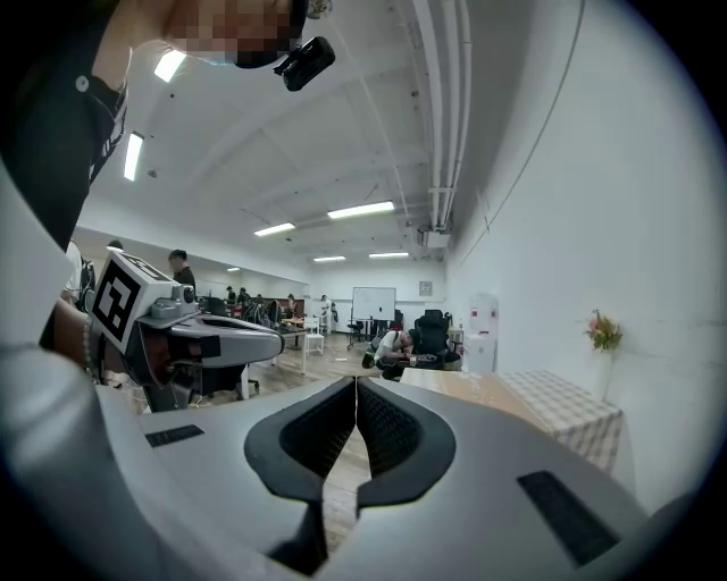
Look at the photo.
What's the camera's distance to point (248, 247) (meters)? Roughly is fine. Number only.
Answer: 4.7
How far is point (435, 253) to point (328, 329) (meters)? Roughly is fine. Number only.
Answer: 4.2
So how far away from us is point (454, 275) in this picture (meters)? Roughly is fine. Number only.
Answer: 4.0
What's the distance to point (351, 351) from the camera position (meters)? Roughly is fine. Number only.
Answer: 4.3
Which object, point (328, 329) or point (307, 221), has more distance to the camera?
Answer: point (328, 329)
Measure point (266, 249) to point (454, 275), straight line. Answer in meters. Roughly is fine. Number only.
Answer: 5.6
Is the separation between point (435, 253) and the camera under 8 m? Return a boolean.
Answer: True
